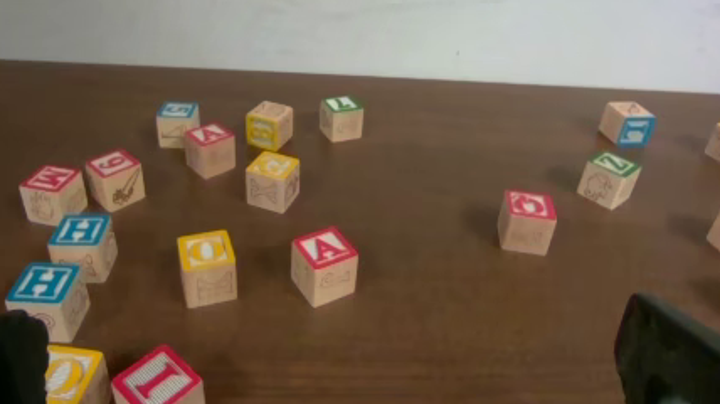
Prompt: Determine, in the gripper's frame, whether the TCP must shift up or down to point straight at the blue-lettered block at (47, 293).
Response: Down

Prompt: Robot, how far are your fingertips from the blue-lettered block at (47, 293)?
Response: About 246 mm

